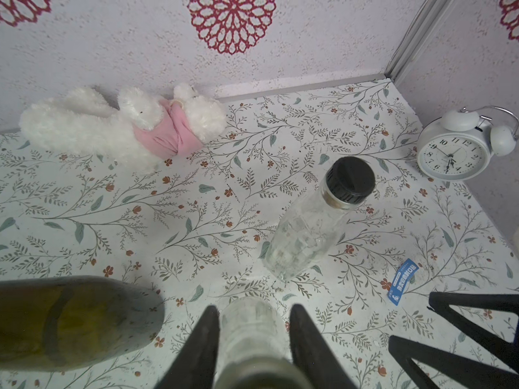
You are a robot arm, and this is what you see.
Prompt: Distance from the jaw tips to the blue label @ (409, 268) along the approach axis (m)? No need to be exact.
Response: Roughly 0.21 m.

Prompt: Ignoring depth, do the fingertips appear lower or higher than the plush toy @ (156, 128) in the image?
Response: In the image, the fingertips appear lower than the plush toy @ (156, 128).

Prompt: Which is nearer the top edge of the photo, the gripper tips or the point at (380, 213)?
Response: The point at (380, 213) is nearer the top of the photo than the gripper tips.

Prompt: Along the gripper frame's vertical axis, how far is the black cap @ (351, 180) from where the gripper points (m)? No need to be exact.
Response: It's 0.03 m up in the gripper's frame.

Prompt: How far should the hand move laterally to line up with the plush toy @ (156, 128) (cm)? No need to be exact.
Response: Should be 16 cm left.

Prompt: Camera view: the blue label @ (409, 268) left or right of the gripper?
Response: Right.

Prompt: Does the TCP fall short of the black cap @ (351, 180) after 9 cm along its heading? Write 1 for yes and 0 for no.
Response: 0

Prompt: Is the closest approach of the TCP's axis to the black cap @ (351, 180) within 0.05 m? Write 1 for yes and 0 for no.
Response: 0

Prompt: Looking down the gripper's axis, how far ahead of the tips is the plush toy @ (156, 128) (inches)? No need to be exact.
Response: Looks like 11 in.

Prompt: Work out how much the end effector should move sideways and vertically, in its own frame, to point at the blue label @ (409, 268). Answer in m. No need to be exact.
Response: It's 0.26 m right and 0.19 m down.

